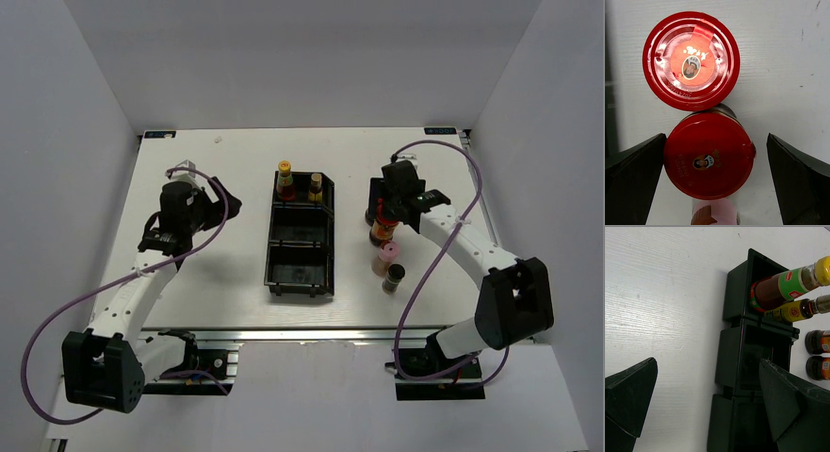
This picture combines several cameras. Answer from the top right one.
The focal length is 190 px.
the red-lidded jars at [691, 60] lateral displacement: 1.5 centimetres left.
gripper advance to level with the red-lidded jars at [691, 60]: 2.5 centimetres.
